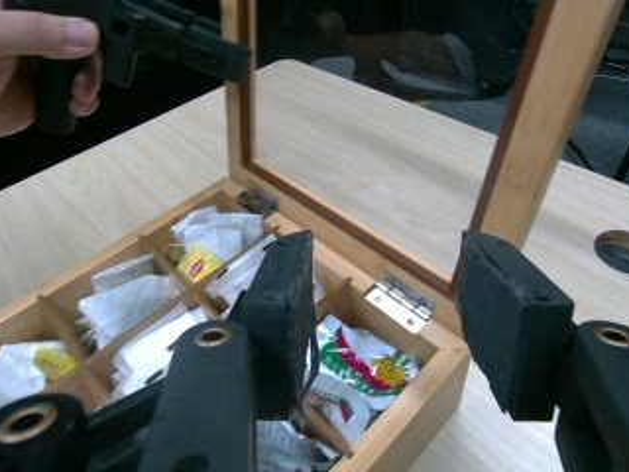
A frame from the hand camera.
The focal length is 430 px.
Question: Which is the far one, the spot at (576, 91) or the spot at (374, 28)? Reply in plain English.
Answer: I think the spot at (374, 28).

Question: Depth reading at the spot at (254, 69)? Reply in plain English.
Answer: 28.6 centimetres, roughly.

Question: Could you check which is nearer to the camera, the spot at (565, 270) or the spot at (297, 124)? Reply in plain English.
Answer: The closer one is the spot at (297, 124).

